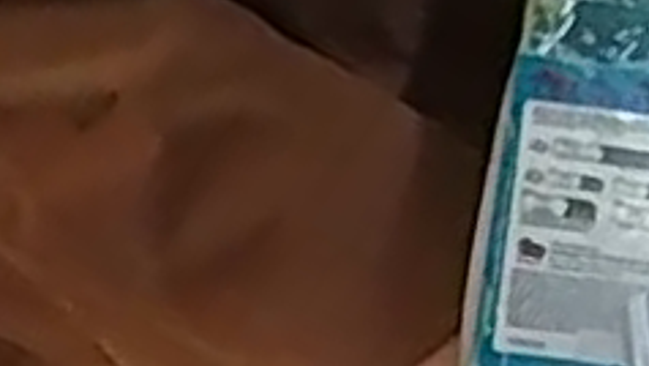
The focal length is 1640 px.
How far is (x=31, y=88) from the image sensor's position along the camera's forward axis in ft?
2.466

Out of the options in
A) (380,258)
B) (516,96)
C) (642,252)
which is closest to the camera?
(642,252)

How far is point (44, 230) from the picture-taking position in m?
0.749

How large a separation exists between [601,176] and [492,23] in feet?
1.437

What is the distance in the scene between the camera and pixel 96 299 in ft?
2.522

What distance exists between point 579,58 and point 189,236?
26.9 centimetres

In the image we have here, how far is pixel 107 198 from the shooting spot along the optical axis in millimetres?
740

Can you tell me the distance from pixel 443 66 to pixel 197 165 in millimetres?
249

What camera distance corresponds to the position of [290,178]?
0.721 meters

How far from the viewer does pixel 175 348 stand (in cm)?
77.3

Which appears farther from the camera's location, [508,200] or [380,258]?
[380,258]

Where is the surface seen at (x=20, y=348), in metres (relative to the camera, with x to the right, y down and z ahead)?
(-0.153, 0.083, 0.839)

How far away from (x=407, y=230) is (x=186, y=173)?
4.27 inches

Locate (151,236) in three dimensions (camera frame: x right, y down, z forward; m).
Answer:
(-0.078, 0.024, 0.751)

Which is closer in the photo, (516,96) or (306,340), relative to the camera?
(516,96)

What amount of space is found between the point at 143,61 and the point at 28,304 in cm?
14.0

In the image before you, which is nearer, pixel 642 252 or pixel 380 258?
pixel 642 252

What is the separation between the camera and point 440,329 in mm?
698

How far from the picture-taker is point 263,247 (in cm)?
73.0

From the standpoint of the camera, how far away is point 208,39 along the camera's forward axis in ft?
2.512

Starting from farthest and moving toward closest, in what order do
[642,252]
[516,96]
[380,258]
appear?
[380,258] > [516,96] > [642,252]

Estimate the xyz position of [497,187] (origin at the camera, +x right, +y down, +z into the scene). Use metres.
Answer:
(0.051, 0.001, 0.480)

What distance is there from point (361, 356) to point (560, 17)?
0.230m
